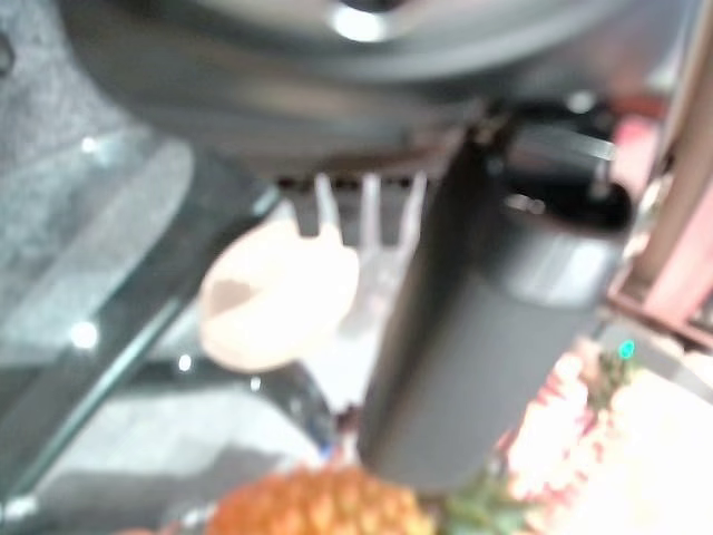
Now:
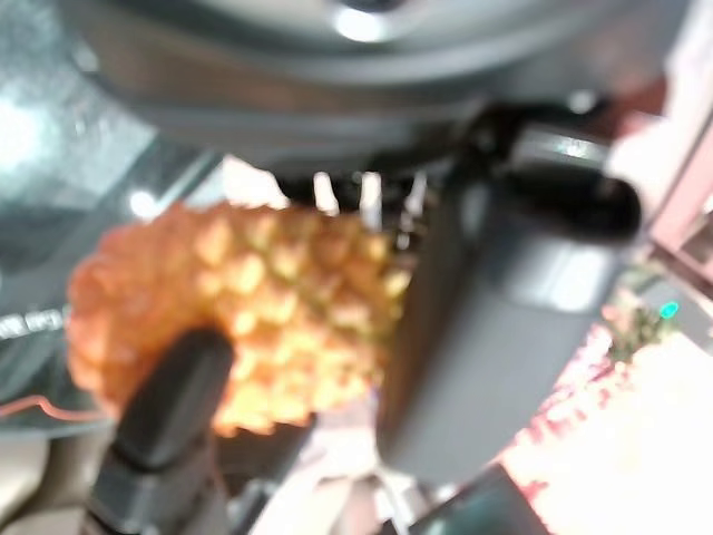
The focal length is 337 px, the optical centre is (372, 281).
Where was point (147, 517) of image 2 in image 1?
out of view
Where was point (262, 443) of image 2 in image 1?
out of view
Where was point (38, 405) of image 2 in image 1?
out of view
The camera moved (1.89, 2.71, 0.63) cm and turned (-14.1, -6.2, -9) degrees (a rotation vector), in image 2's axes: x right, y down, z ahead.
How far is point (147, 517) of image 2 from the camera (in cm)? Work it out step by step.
In image 1: out of view, so can't triangulate
Depth by eye ≈ 10.9 cm
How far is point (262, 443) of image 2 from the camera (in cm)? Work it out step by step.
In image 1: out of view, so can't triangulate
Depth by eye ≈ 18.2 cm
